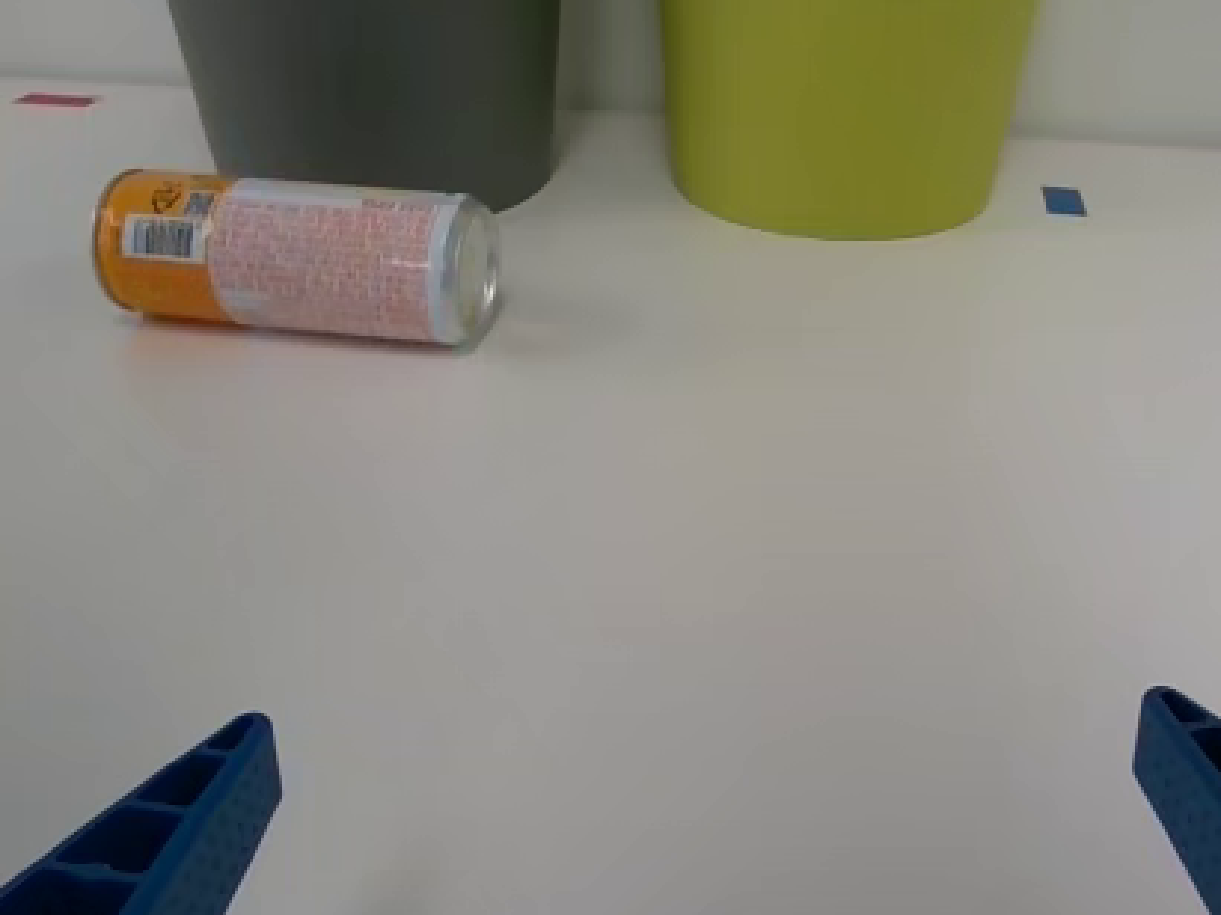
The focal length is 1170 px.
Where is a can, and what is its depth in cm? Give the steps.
Position in the image: (251, 254)
Edge pixels: (92, 235), (497, 274)
Apparent size = sqrt((497 - 92)**2 + (274 - 235)**2) = 407 px
Physical size ~ 14.0 cm
Distance = focal length * physical size / apparent size = 1170 * 14.0 / 407 = 40.2 cm
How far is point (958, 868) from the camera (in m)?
0.234
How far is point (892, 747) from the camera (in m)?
0.262
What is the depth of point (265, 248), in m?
0.395
